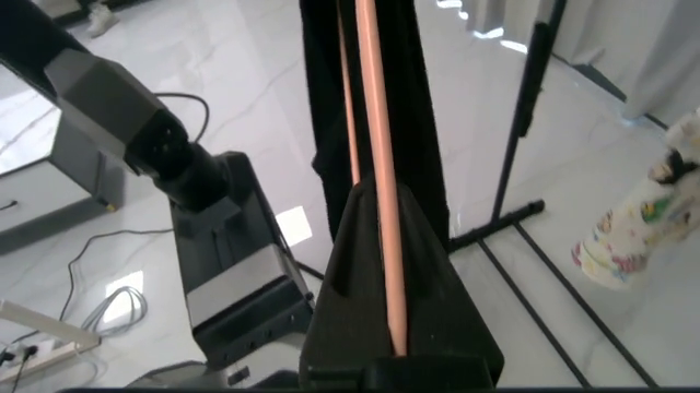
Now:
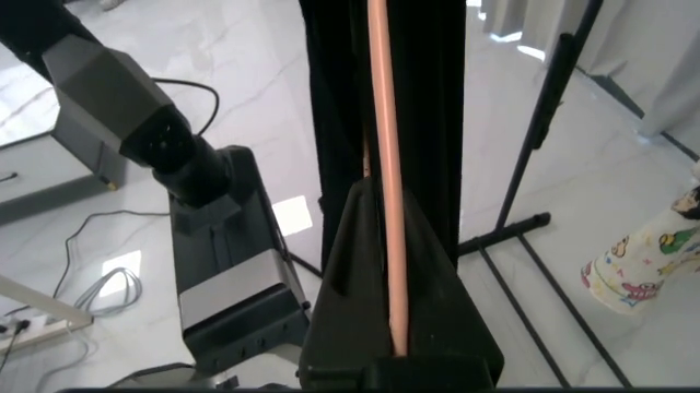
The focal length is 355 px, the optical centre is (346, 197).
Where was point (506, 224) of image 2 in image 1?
[502, 214]
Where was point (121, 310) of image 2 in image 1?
[128, 328]
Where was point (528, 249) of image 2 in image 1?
[526, 237]
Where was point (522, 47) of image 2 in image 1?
[504, 42]
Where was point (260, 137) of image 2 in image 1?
[255, 147]
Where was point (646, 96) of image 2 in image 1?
[627, 81]
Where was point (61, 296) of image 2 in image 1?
[68, 319]
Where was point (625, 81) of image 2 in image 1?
[605, 68]
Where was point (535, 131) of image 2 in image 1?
[519, 120]
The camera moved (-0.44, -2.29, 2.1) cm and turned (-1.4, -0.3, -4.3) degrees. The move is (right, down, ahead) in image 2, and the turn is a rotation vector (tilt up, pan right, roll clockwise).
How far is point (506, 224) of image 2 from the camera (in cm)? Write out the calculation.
Same point in image 1: (502, 214)
Lens distortion: small
With the camera's turn undone = (502, 214) rotated by (1.4, 0.3, 4.3) degrees = (503, 217)
Parallax in y = 217 - 224 = -7 px, too small to triangulate
Depth ≈ 124.2 cm
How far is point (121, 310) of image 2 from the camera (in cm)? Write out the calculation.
Same point in image 1: (128, 328)
Lens distortion: small
With the camera's turn undone = (128, 328) rotated by (1.4, 0.3, 4.3) degrees = (124, 301)
Parallax in y = 301 - 310 = -9 px, too small to triangulate
Depth ≈ 124.4 cm
